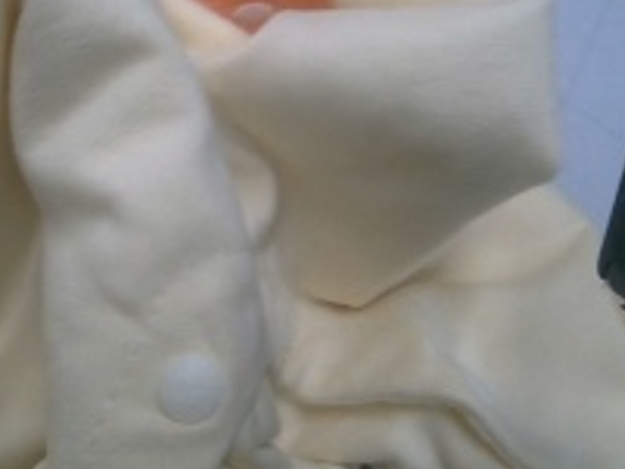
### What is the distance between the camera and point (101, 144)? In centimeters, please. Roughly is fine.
9 centimetres

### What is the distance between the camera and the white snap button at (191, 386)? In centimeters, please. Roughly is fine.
9 centimetres

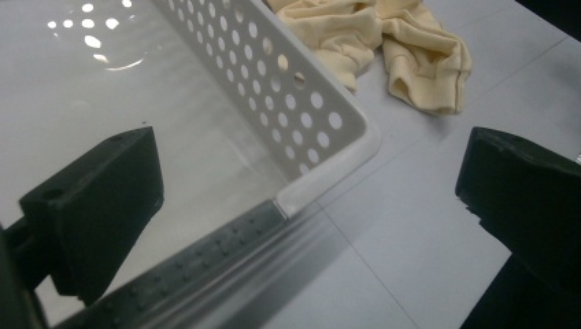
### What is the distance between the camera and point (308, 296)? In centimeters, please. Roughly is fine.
17 centimetres

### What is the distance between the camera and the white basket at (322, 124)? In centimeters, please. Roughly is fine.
16 centimetres

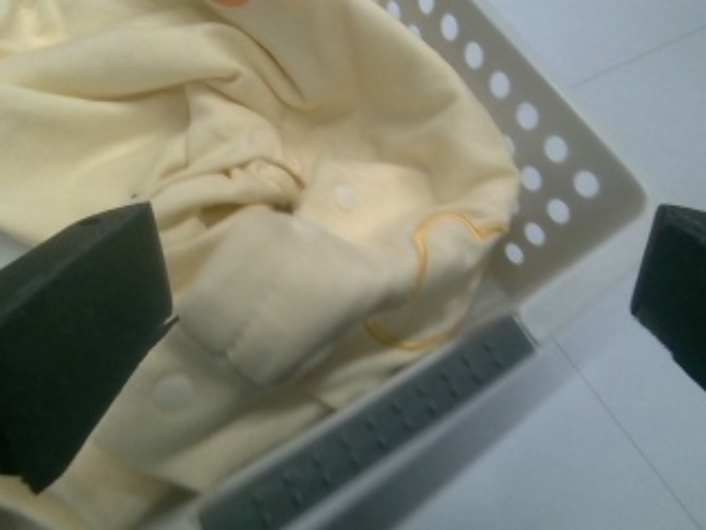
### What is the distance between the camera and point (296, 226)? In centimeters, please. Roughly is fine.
13 centimetres

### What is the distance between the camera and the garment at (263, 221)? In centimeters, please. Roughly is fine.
12 centimetres

